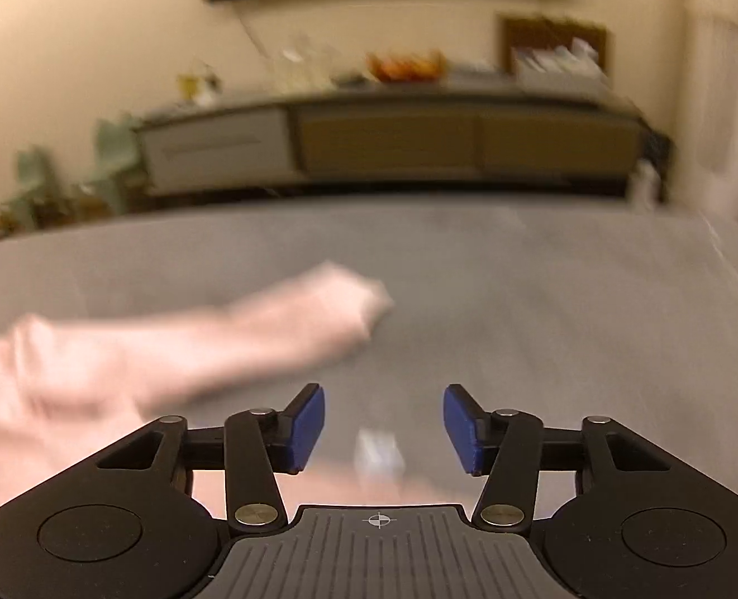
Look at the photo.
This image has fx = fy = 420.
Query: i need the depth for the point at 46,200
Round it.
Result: Around 181 centimeters.
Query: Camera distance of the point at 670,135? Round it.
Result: Around 127 centimeters.
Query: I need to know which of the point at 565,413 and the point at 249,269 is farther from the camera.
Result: The point at 249,269.
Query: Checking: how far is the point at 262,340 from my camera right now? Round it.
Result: Around 26 centimeters.
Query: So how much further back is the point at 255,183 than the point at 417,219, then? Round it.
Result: Around 98 centimeters.
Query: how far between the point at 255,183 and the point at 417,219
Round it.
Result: Around 112 centimeters.
